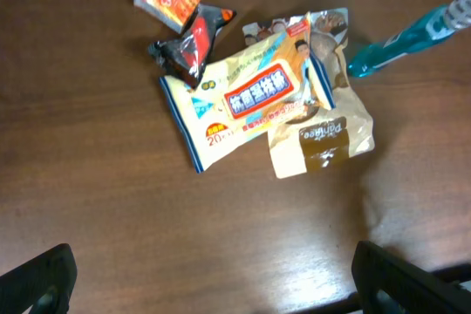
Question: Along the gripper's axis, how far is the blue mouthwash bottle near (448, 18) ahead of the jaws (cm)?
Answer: about 27.7 cm

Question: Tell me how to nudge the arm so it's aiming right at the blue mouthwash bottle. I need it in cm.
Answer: right 25.8 cm, up 7.3 cm

